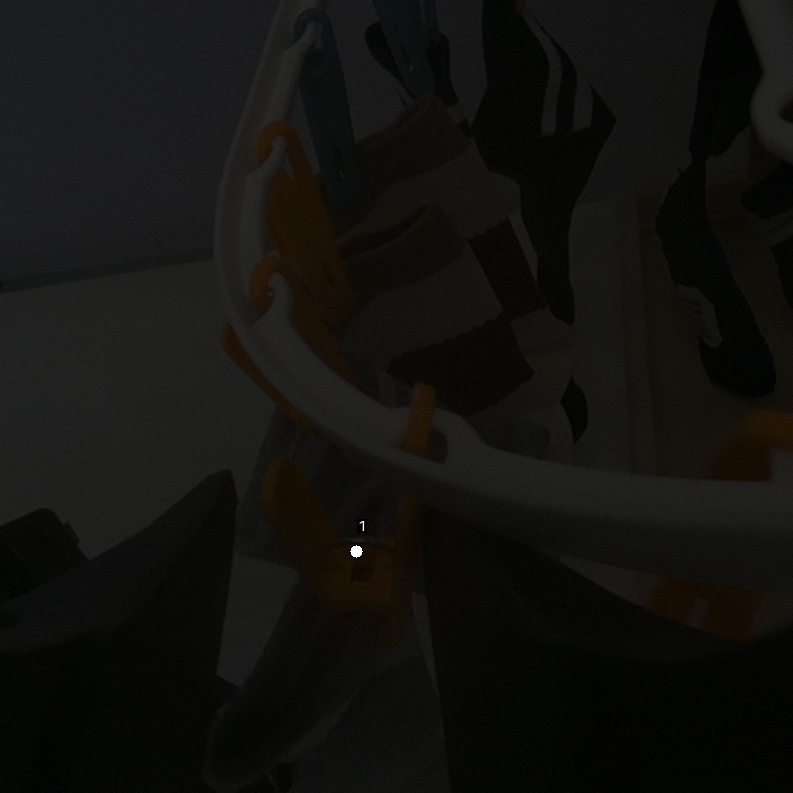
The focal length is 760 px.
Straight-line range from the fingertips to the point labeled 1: fourteen millimetres.
